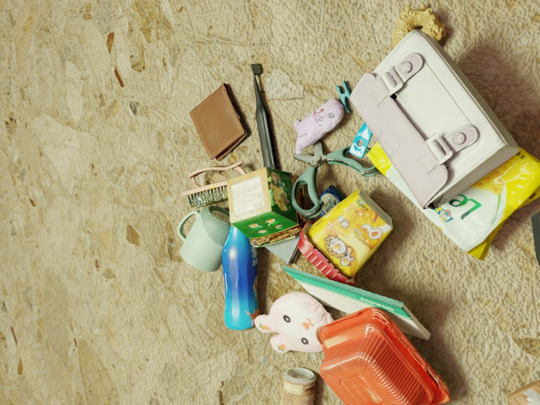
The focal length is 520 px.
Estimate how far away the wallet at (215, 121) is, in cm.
102.0
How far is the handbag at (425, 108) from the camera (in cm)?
68.8
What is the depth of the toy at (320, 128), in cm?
88.8
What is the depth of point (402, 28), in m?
0.768
